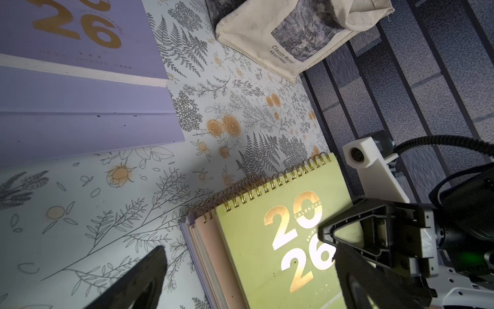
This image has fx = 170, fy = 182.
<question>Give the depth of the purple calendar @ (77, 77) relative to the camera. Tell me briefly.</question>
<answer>164 mm.</answer>
